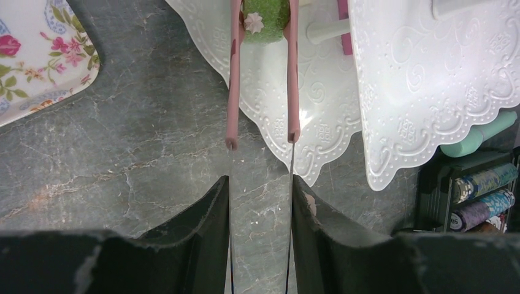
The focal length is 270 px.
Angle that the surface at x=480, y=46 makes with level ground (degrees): 5
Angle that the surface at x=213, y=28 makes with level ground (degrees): 24
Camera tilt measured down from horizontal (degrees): 61
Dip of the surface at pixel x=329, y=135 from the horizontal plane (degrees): 24
